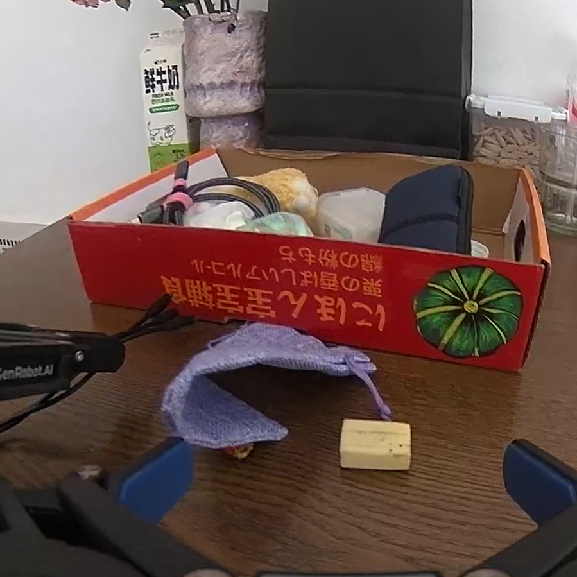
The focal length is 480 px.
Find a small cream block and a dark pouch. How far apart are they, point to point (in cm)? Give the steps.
Small cream block: at (371, 443), depth ≈ 20.8 cm
Dark pouch: at (429, 208), depth ≈ 30.3 cm
Gap across the image ≈ 13.6 cm
Depth gap = 30.3 - 20.8 = 9.5 cm
Distance = sqrt(gap across the image^2 + depth gap^2) = sqrt(13.6^2 + 9.5^2) = 16.6 cm
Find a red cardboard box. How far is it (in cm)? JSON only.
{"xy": [414, 301], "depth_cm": 26.0}
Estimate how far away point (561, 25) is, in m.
0.484
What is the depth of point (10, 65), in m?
0.771
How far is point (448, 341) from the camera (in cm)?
26.8
